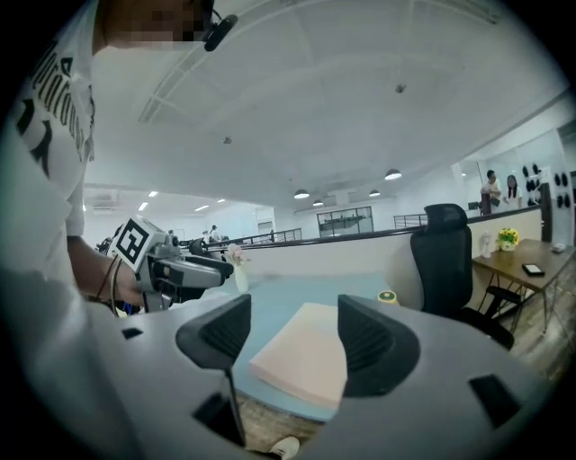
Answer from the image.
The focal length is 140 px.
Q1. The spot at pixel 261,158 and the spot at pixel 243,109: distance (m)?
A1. 1.80

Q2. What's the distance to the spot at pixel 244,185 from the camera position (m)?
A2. 3.95

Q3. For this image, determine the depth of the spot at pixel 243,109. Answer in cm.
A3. 210

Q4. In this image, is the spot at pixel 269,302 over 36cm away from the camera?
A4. yep

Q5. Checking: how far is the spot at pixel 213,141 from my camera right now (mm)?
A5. 2641

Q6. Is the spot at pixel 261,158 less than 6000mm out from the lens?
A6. yep

